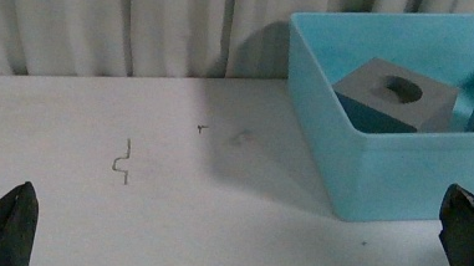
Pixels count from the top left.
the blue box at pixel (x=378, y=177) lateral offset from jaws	Right by 0.15 m.
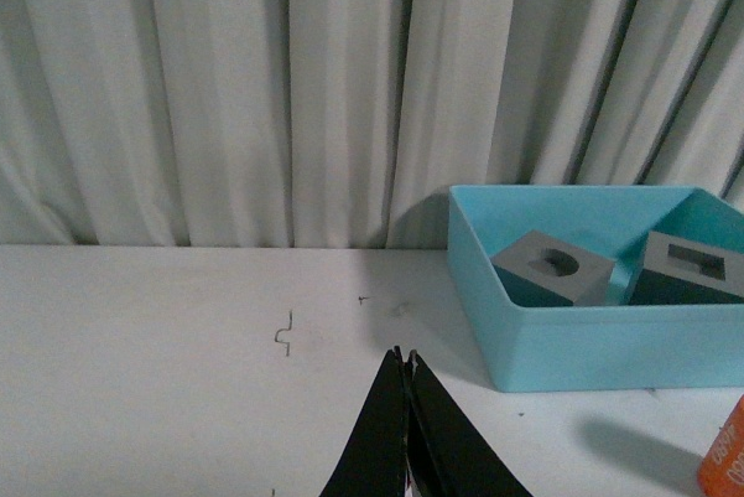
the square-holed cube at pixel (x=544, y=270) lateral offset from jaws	Right by 0.18 m.
